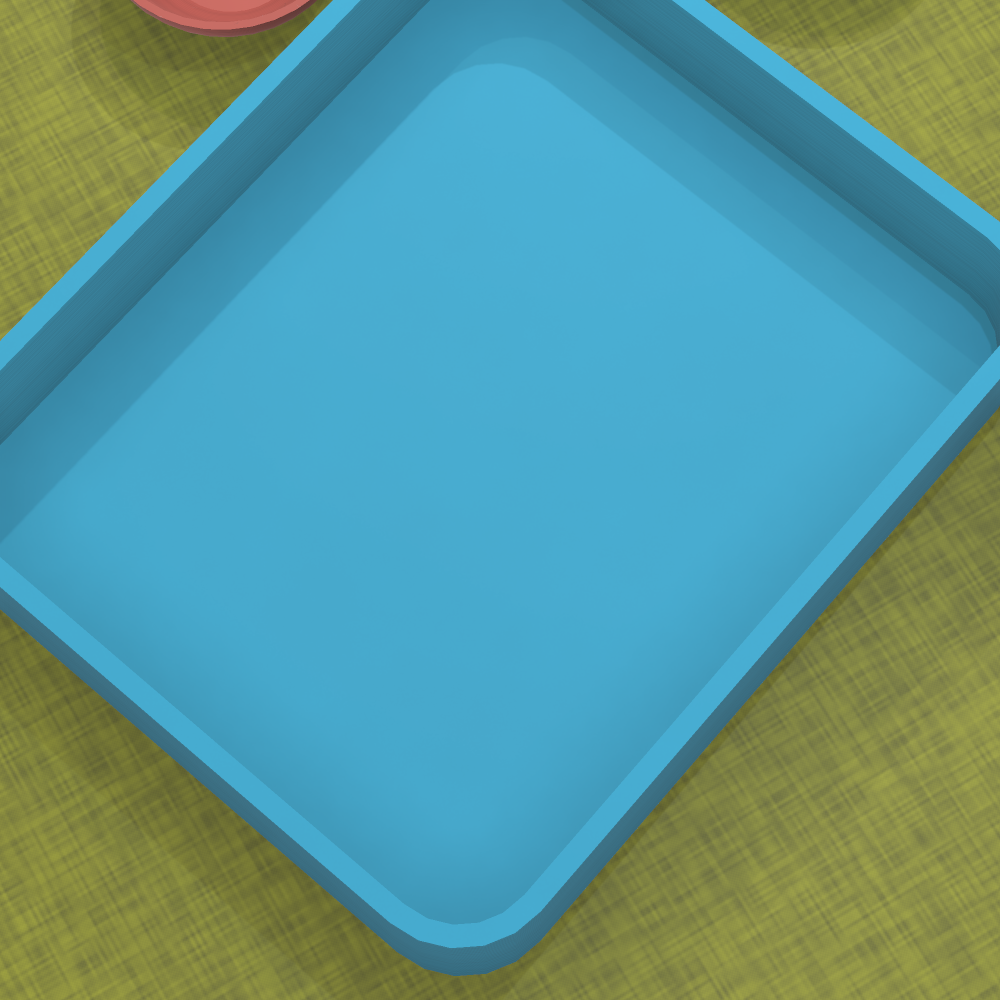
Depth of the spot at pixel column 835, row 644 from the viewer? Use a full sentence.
The depth of the spot at pixel column 835, row 644 is 40.2 inches.
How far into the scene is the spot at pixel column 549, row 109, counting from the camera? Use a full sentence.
The camera is separated from the spot at pixel column 549, row 109 by 42.7 inches.
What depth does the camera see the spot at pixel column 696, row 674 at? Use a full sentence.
The image puts the spot at pixel column 696, row 674 at a depth of 40.0 inches.
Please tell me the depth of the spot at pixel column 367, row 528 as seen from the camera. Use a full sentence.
The z-distance from the camera to the spot at pixel column 367, row 528 is 40.7 inches.
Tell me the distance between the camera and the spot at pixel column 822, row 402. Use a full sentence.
Measured from the camera, the spot at pixel column 822, row 402 is 41.2 inches away.
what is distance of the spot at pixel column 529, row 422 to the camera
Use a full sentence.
The spot at pixel column 529, row 422 is at a depth of 41.1 inches.
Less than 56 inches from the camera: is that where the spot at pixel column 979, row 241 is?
Yes
